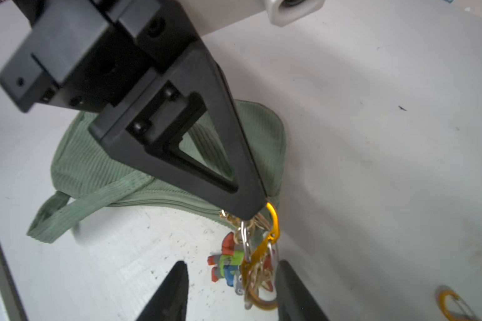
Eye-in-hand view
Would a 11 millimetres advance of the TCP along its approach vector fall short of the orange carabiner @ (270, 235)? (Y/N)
Y

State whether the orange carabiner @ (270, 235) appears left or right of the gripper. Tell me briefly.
The orange carabiner @ (270, 235)? right.

